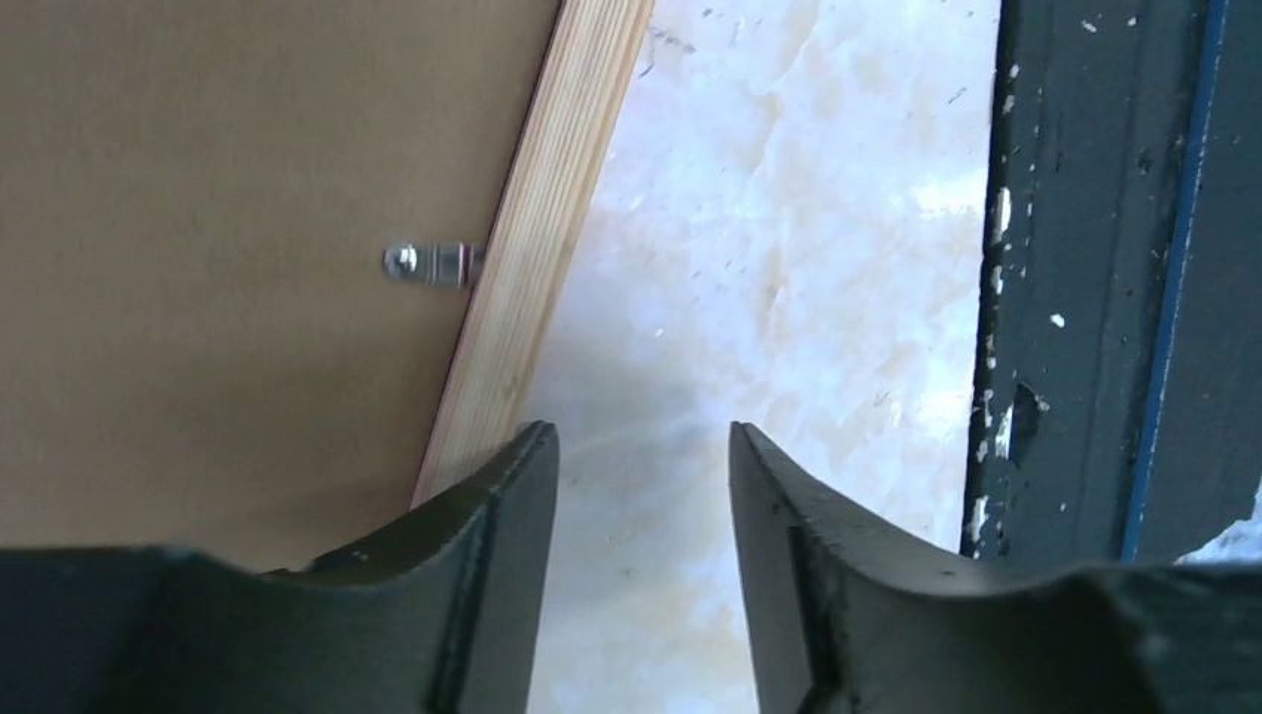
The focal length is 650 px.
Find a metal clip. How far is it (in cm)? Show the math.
Location: (444, 264)
Endpoints: (382, 264), (481, 267)
Size in pixels = √((481 − 382)² + (267 − 264)²) = 99 px
Physical size ≈ 2.0 cm
Distance from the camera = focal length × physical size / size in pixels = 650 × 2.0 / 99 = 13.1 cm
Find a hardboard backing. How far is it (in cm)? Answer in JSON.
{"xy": [247, 137], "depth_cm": 12.0}
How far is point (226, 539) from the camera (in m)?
0.137
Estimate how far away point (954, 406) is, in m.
0.186
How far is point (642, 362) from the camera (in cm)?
15.3
